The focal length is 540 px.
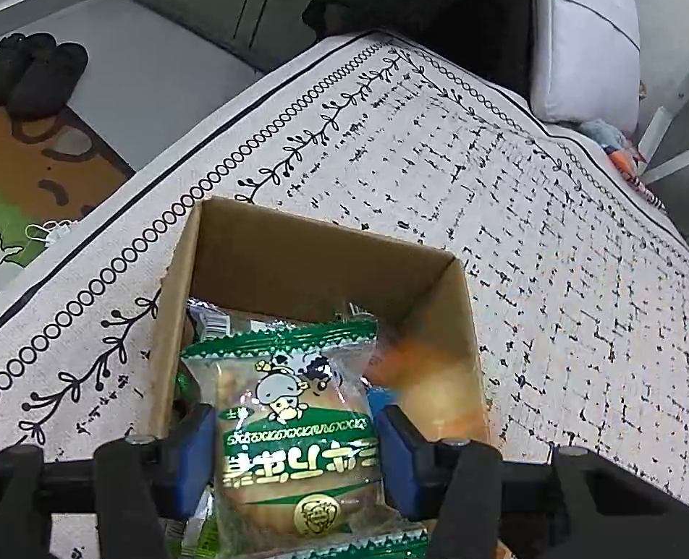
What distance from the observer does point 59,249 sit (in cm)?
32.1

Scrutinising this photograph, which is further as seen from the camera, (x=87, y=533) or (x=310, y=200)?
(x=310, y=200)

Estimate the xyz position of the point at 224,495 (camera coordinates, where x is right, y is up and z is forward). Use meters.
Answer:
(-0.031, -0.057, 0.132)

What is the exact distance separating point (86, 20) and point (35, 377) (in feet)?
4.213

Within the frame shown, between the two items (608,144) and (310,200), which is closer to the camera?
(310,200)

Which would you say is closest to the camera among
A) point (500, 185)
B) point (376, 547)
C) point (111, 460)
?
point (111, 460)

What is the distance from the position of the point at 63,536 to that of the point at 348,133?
0.399 metres

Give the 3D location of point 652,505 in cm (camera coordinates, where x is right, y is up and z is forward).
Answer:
(5.2, -3.7, 7.4)

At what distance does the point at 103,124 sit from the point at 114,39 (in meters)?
0.346

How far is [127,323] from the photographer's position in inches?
12.05

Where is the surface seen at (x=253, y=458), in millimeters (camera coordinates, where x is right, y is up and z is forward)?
(-23, -47, 135)

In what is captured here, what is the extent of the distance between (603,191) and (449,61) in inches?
9.90

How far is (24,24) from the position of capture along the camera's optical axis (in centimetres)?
107.6

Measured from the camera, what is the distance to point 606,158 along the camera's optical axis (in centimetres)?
63.0

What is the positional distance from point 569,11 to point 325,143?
401 millimetres

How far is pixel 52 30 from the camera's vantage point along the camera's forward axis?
43.80 inches

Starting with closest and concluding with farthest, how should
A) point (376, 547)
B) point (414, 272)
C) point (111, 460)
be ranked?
point (111, 460), point (376, 547), point (414, 272)

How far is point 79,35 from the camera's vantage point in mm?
1139

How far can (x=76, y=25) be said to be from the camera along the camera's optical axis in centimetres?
115.8

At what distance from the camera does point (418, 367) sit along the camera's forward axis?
12.50 inches

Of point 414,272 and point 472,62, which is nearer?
point 414,272

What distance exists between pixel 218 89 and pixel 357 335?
1176 mm

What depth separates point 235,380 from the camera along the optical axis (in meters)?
0.151
